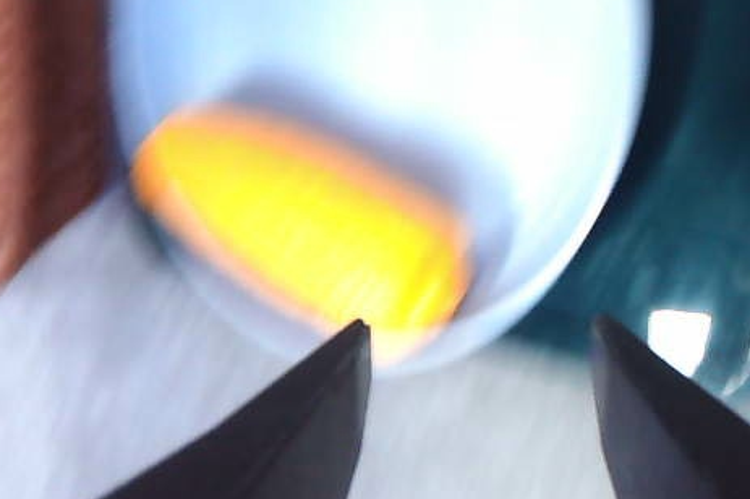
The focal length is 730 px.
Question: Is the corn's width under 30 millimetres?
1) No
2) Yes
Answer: 1) No

